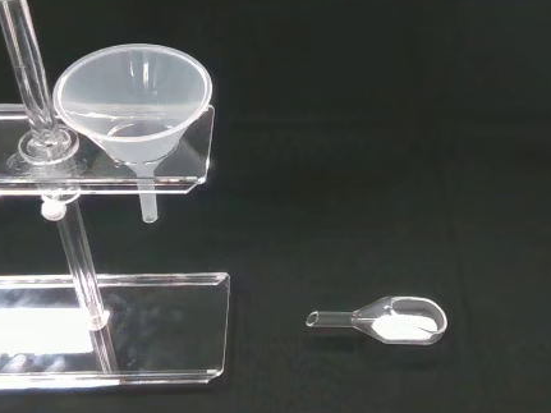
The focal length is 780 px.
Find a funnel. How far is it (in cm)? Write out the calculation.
Location: (133, 97)
Edges: (104, 150), (203, 69)
Size in the image = √((203 - 104)² + (150 - 69)²) = 128 px
True size ≈ 7.6 cm
Depth = focal length × true size / size in the image = 780 × 7.6 / 128 = 46.3 cm
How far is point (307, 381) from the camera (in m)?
0.563
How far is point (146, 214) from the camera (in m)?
0.528
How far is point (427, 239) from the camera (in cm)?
67.0
